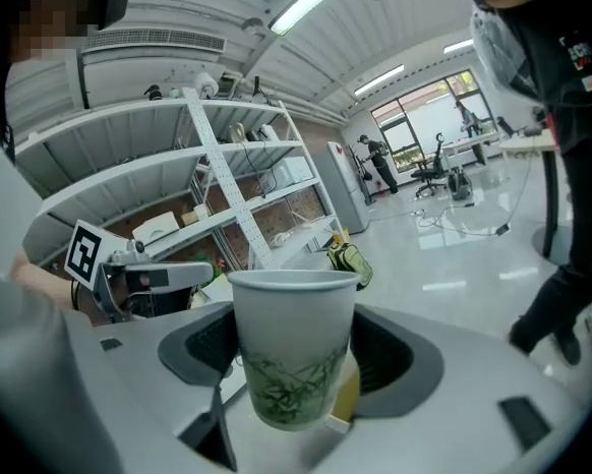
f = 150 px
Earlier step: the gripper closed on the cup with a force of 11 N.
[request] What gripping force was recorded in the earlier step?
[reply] 11 N
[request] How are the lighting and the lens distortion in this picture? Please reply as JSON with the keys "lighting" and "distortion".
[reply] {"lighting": "bright indoor light from ceiling lamps and windows", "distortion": "strong wide-angle fisheye curvature"}
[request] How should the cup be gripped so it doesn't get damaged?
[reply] Gently, without squeezing the sides
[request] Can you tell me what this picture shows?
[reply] A wide-angle view from a gripper holding a paper cup with a green leaf pattern, in a bright workspace with white metal shelves, a few people and an office chair in the background.
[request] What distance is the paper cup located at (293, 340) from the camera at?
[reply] 5.8 cm
